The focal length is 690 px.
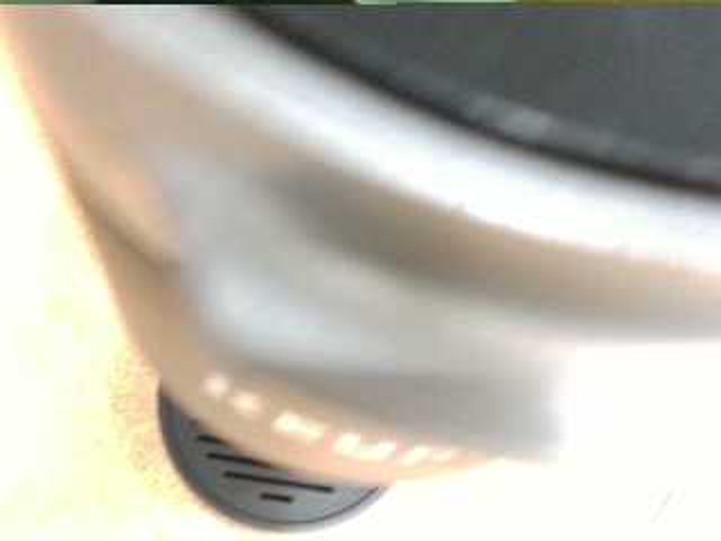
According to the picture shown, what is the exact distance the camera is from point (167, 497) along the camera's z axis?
31.0 cm

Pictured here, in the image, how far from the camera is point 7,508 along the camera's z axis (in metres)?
0.295

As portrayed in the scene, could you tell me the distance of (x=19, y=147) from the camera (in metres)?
0.360

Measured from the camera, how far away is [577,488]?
0.351m

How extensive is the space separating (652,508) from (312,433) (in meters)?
0.311

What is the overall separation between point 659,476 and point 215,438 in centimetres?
23.0

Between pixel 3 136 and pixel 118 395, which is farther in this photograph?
pixel 3 136

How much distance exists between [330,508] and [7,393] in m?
0.154

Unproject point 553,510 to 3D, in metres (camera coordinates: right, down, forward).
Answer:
(0.090, 0.119, 0.344)

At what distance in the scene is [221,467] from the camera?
291mm

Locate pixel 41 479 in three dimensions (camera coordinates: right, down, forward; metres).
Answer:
(-0.143, 0.091, 0.302)

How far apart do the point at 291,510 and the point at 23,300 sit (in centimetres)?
16.2

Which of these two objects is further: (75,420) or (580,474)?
(580,474)

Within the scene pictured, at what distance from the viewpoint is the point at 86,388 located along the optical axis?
1.052ft

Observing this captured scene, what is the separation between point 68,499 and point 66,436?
0.027m

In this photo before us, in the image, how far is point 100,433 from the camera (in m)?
0.314

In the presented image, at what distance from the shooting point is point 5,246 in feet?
1.111

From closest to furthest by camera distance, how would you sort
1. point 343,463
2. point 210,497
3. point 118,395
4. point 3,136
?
point 343,463 → point 210,497 → point 118,395 → point 3,136

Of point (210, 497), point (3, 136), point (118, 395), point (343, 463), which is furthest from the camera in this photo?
point (3, 136)

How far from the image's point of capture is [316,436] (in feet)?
0.337

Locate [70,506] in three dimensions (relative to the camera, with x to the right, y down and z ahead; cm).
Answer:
(-13.0, 10.2, 30.0)

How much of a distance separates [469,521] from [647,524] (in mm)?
94
